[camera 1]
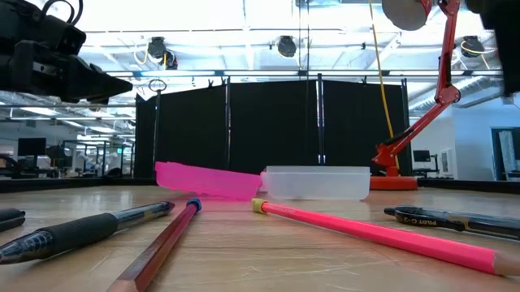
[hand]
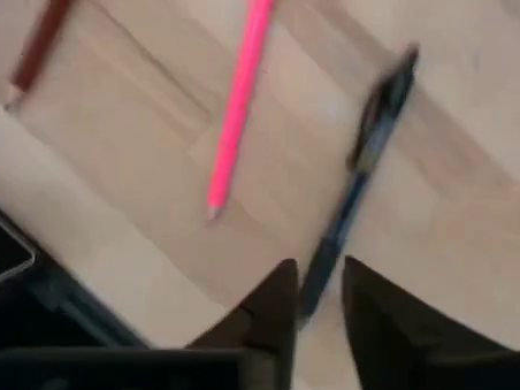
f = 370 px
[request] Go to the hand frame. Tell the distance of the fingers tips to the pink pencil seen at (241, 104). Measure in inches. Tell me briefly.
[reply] Roughly 3.4in.
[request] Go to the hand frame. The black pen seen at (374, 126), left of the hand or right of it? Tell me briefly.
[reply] Right.
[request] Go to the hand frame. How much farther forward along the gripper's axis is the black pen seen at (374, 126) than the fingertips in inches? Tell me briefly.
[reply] Approx. 2.5in.
